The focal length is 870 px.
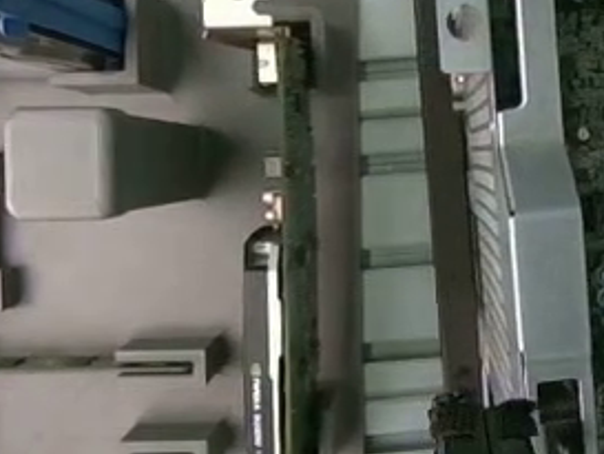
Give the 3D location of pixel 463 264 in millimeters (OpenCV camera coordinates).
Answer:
(65, 15, 349)

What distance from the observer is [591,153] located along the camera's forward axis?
33.5 centimetres

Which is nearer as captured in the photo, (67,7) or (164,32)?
(67,7)

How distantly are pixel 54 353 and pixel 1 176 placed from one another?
77mm

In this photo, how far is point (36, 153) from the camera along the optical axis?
23.4cm

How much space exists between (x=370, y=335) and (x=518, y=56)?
18.9 centimetres

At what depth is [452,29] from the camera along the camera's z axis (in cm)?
20.9

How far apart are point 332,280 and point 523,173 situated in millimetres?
172

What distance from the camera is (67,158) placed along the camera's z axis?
233 mm

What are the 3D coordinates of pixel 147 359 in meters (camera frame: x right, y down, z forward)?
(-0.059, 0.051, 0.357)

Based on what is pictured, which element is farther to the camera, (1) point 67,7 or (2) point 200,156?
(2) point 200,156

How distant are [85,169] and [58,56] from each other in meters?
0.088

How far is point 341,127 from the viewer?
0.362 metres

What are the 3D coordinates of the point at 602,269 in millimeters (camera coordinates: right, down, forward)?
(120, 17, 338)

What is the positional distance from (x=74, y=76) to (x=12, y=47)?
0.206ft

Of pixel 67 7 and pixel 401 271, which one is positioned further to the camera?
pixel 401 271

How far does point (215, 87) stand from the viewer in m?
0.369

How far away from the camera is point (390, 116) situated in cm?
36.4

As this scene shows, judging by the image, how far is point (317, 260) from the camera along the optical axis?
0.347 metres

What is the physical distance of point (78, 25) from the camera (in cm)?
29.3

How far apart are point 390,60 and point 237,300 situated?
0.119 metres
